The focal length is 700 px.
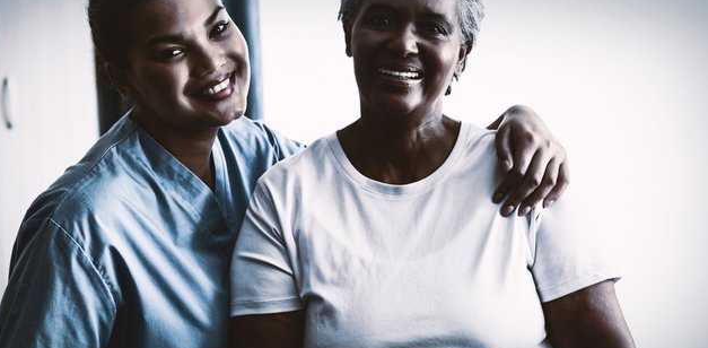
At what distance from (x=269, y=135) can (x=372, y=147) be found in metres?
0.37

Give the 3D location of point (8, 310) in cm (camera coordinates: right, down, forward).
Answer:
(-52, 20, 105)

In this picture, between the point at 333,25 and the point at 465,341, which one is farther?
the point at 333,25

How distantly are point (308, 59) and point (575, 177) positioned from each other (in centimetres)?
82

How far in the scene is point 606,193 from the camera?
1965 millimetres

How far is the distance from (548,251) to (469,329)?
17 centimetres

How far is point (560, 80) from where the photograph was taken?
194 cm

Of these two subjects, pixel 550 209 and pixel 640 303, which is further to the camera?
pixel 640 303

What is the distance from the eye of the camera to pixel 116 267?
1.09 meters

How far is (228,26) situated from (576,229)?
675 mm

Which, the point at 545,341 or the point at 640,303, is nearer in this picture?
the point at 545,341

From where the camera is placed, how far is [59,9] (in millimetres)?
2288

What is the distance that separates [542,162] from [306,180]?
0.37 meters

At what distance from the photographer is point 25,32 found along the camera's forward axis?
2.30 metres

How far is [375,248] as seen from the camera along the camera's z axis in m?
1.08

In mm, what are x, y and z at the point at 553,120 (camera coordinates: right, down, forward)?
(554, -149, 1957)

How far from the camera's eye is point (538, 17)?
6.35ft

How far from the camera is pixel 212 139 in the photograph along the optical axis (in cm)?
128

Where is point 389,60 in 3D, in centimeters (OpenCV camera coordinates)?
(5, -18, 111)

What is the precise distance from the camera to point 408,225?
3.57 ft

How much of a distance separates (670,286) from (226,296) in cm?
138
